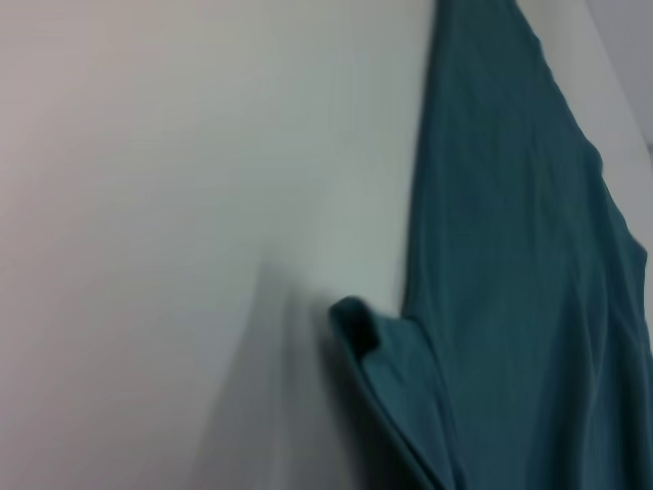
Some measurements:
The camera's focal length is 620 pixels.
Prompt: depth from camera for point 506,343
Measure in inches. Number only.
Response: 14.0

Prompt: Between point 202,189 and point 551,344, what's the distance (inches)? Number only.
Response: 12.4

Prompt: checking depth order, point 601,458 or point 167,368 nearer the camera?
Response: point 167,368

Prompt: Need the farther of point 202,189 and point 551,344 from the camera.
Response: point 551,344

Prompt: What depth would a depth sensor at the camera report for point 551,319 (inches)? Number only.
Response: 17.6

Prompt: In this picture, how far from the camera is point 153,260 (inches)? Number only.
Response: 6.9

